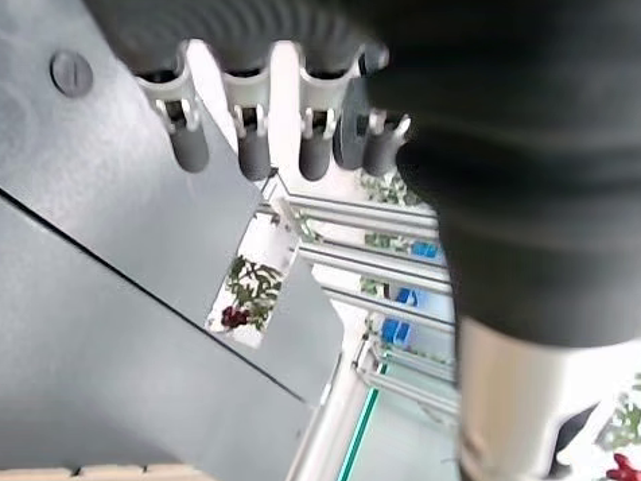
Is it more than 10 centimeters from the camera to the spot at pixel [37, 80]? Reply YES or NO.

YES

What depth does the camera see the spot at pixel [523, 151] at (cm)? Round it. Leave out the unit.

5

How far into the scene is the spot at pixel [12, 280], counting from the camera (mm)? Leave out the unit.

228

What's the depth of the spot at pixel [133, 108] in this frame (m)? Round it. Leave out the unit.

0.28

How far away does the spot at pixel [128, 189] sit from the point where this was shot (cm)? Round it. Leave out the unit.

29

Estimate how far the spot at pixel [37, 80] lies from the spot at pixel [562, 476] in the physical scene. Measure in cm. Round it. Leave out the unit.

28

